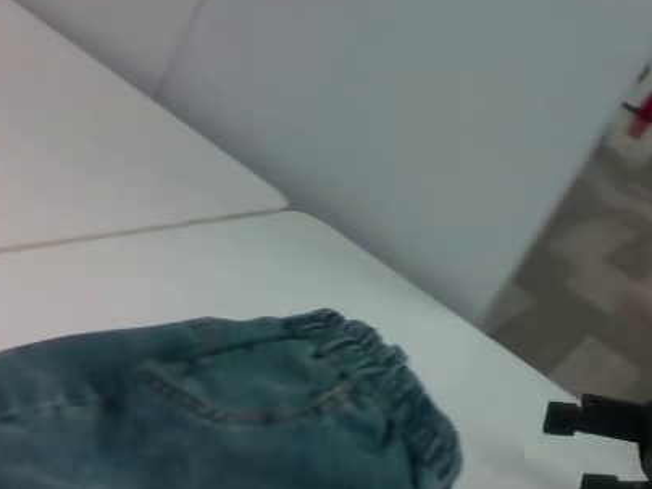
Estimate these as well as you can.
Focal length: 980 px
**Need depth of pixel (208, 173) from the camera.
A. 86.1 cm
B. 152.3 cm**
A

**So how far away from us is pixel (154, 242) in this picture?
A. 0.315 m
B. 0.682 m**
B

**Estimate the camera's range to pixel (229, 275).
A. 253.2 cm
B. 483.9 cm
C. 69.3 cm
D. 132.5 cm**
C

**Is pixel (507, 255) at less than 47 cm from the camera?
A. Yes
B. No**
B

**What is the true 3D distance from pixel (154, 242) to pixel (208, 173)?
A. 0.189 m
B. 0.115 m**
A

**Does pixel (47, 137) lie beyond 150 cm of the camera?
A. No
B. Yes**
A

